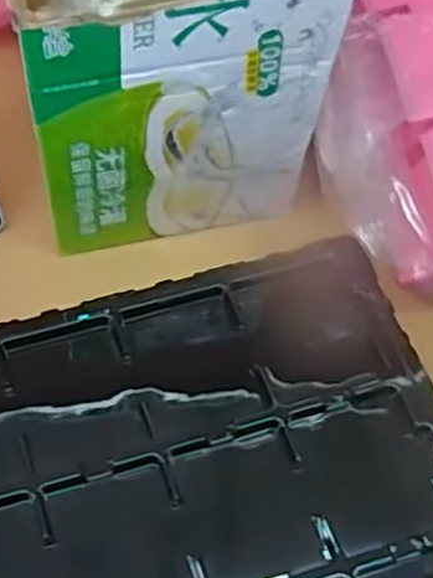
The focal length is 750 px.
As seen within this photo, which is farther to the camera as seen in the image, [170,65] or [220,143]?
[220,143]

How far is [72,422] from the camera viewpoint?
1.565 ft

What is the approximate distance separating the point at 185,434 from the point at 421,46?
0.31 metres

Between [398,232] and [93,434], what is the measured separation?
254 mm

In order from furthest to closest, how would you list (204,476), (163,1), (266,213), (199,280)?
(266,213)
(199,280)
(204,476)
(163,1)

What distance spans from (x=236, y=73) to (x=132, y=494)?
26.0 cm

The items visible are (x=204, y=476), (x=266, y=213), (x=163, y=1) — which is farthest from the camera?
(x=266, y=213)

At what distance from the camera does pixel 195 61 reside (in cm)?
44.5

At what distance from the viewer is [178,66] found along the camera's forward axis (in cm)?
44.4

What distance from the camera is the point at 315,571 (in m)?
0.44

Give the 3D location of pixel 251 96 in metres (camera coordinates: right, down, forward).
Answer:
(0.020, -0.115, 0.481)

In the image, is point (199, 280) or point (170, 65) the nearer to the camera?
point (170, 65)

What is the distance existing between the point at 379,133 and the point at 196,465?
25.4 centimetres

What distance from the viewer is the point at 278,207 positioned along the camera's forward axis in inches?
22.99

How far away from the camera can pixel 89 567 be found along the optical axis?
0.43 meters

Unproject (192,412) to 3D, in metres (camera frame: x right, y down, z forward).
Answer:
(-0.016, 0.083, 0.495)

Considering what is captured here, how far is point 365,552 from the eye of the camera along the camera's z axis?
44.4 centimetres

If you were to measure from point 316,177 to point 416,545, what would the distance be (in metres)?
0.27

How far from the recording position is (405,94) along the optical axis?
54.0 centimetres

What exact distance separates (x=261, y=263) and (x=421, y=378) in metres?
0.14

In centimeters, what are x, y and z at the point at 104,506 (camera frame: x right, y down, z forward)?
(-6.9, 13.6, 44.9)

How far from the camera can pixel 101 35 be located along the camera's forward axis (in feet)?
1.34

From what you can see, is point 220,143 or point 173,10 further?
point 220,143
